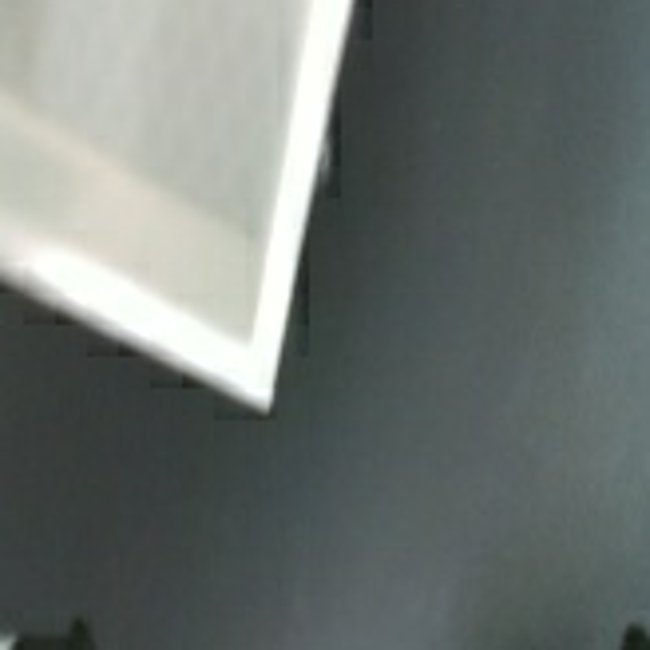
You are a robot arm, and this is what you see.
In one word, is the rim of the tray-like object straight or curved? Straight
How far is the small tray at pixel (85,112) away from the spot at pixel (192,414)? 1.8 inches.
Given the small tray at pixel (85,112) and the spot at pixel (453,644), return the one farther from the camera. The spot at pixel (453,644).
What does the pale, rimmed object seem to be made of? Probably plastic
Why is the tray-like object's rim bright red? The rim isn't red; it's white.
What depth does the camera see the spot at pixel (303,382) at? 5.9 inches.
